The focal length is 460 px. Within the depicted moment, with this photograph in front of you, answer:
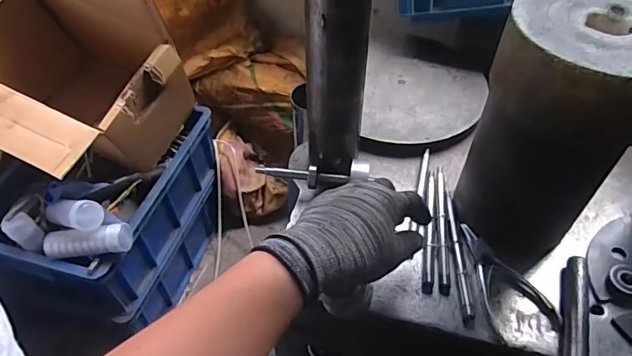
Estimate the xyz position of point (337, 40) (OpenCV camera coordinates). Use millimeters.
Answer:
(21, -132, 438)

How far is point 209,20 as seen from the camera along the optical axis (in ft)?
3.388

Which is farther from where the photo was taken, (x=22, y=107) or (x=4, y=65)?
(x=4, y=65)

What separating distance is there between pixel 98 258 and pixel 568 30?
673 mm

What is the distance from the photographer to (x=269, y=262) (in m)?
0.341

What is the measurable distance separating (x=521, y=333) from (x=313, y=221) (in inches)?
9.99

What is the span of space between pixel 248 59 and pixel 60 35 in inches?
15.05

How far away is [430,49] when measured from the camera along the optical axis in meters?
0.759

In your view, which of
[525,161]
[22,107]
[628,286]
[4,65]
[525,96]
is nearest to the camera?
[525,96]

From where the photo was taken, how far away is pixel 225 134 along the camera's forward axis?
106.0 centimetres

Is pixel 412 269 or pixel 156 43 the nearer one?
pixel 412 269

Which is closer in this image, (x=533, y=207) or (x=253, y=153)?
(x=533, y=207)

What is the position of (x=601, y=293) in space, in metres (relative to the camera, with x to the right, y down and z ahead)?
(0.299, 0.121, 0.478)

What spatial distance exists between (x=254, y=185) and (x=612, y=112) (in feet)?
2.598

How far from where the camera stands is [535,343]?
45.0cm

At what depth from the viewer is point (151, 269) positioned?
2.754ft

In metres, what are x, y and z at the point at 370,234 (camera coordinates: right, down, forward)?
(0.045, 0.046, 0.373)

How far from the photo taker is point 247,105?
3.328 feet

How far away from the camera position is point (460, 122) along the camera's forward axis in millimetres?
632

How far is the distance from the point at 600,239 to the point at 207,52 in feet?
2.893

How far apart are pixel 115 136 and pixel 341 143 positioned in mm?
392

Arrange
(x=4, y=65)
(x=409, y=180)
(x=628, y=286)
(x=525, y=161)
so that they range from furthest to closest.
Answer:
(x=4, y=65)
(x=409, y=180)
(x=628, y=286)
(x=525, y=161)

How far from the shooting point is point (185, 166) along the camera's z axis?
88.3cm
